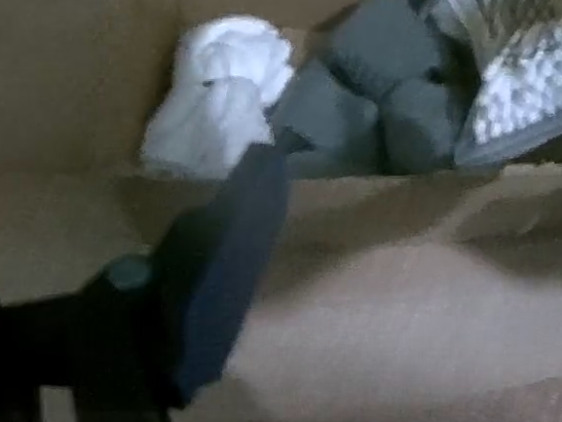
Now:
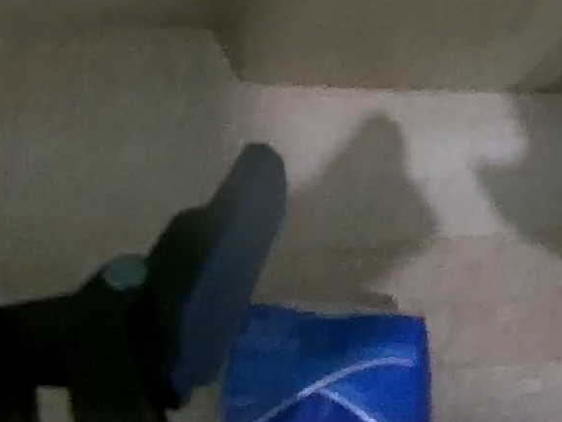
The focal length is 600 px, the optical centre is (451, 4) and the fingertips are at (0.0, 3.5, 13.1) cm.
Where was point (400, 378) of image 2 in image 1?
out of view
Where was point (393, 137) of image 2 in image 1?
[292, 310]
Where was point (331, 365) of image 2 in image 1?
out of view
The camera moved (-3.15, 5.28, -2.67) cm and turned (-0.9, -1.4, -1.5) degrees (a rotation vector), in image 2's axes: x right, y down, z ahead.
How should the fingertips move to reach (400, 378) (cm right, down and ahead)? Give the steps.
Match in image 1: out of view, so can't triangulate
Depth ≈ 14.1 cm
Right of the camera ≈ -1.4 cm
Down from the camera ≈ 10.3 cm
From the fingertips = (right, down, depth) - fingertips = (-1.4, 10.3, 14.1) - (0.0, 3.5, 13.1) = (-1.4, 6.8, 1.0) cm
Would closing now pinch that exact spot? no
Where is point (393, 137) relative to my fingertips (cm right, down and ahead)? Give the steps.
Match in image 1: (292, 310)
Lens distortion: too large to triangulate
Depth ≈ 21.8 cm
Right of the camera = (x - centre x) · depth / focal length = (393 - 451) · 21.8 / 600 = -2.1 cm
Down from the camera = (y - centre y) · depth / focal length = (137 - 4) · 21.8 / 600 = 4.8 cm
From the fingertips = (right, down, depth) - fingertips = (-2.1, 4.8, 21.8) - (0.0, 3.5, 13.1) = (-2.1, 1.3, 8.7) cm
Would closing now pinch that exact spot? no
